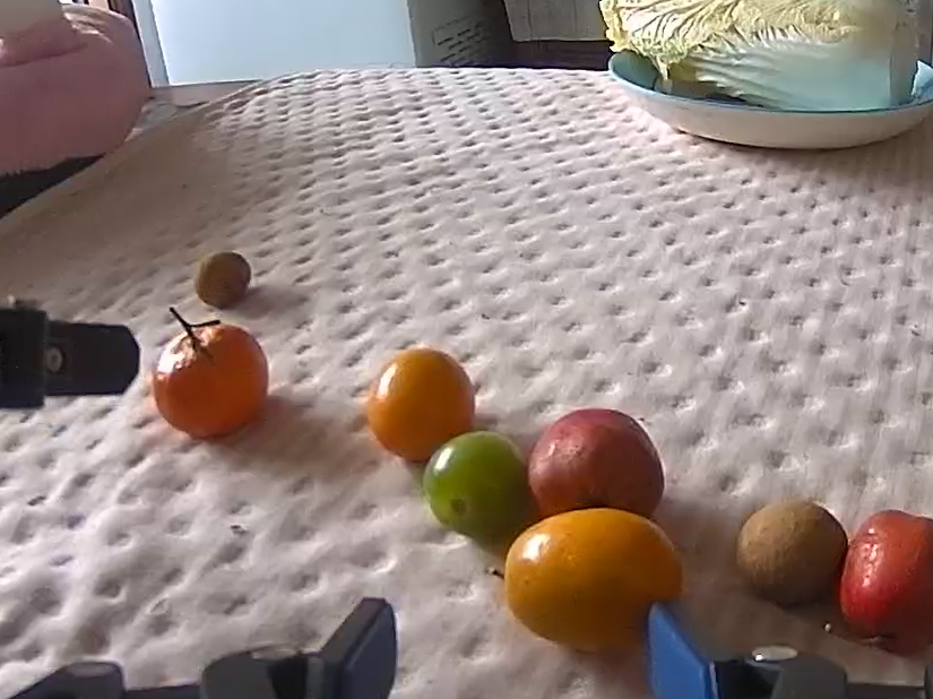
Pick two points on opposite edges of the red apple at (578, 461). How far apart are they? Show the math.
Actual span ≈ 3.2 cm
Endpoints: (528, 460), (660, 463)
Span in the image = √((660 − 528)² + (463 − 460)²) = 132 px
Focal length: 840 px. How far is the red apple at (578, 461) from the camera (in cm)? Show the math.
Depth = focal length × actual span ÷ span in the image = 840 × 3.2 ÷ 132 = 20.4 cm
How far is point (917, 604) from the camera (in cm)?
16.0
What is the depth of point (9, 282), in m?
0.398
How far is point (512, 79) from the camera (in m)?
0.576
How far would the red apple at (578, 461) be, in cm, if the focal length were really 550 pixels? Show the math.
Depth = focal length × actual span ÷ span in the image = 550 × 3.2 ÷ 132 = 13.3 cm
